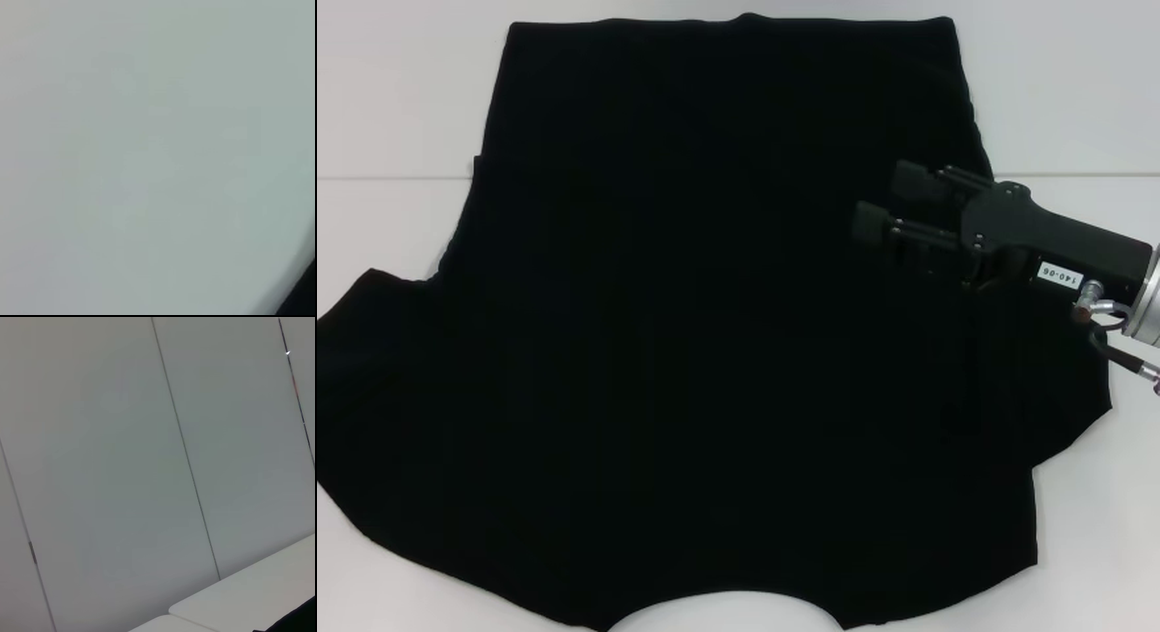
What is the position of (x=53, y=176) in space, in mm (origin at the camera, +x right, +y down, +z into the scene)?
(-29, 5, 262)

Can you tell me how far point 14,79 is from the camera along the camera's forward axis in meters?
0.280

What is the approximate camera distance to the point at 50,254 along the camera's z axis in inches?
9.68

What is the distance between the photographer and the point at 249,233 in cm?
27.2

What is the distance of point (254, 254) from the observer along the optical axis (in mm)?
267

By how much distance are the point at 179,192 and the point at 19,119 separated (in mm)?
50

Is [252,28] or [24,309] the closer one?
[24,309]

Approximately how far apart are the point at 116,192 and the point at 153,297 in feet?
0.112

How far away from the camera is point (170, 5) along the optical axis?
0.325 metres

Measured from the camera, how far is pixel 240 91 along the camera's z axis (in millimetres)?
309

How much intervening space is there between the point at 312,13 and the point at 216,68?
0.190 feet

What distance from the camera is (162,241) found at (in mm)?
260

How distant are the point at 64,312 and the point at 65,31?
0.332ft

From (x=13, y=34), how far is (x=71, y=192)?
6.0 centimetres

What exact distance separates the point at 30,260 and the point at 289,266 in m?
0.075

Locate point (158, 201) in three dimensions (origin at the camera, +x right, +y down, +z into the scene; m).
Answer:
(0.000, 0.013, 0.268)

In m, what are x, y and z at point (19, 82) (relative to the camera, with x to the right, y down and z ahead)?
(-0.040, -0.022, 0.280)

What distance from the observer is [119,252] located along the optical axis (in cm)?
25.3

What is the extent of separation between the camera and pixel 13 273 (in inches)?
9.39

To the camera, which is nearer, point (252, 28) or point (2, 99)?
point (2, 99)
